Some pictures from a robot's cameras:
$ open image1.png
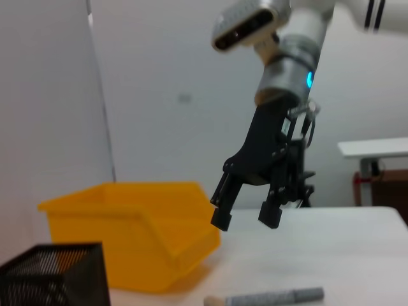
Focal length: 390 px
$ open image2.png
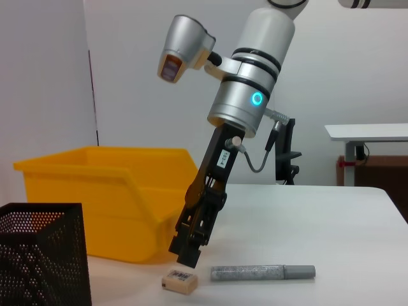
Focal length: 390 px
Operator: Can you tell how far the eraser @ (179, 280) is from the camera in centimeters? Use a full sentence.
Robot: Seen from the camera, the eraser @ (179, 280) lies at a depth of 39.9 cm.
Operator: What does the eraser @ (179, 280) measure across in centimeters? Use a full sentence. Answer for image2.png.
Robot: The real width of the eraser @ (179, 280) is roughly 2.2 cm.
